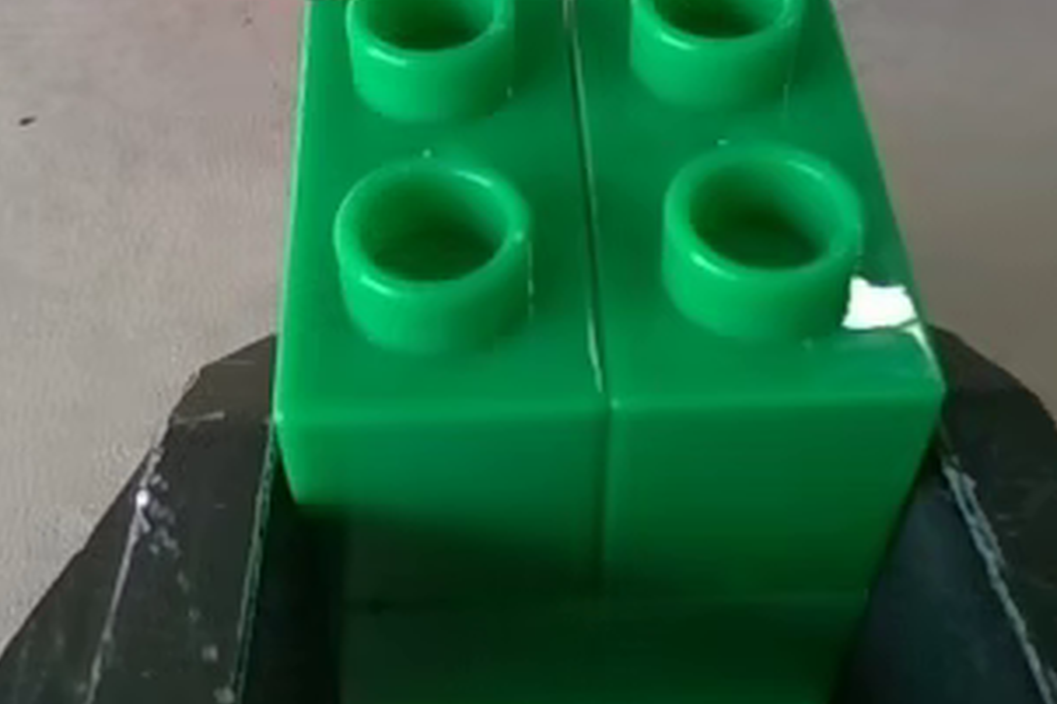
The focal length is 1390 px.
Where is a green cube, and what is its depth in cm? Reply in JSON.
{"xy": [442, 418], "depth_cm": 7.0}
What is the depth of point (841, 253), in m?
0.069
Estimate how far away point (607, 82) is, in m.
0.086
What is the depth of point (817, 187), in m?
0.073
